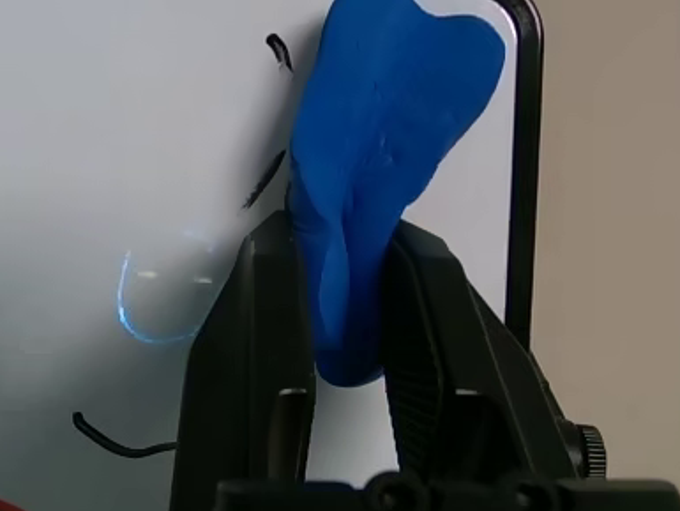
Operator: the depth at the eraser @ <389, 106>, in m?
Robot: 0.131
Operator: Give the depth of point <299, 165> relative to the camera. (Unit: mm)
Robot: 123
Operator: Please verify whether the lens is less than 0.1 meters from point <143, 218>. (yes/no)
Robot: No
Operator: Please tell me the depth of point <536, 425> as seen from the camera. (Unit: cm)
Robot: 8.7
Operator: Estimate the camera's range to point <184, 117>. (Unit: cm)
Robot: 17.3
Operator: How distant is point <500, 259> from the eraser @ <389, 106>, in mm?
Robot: 69
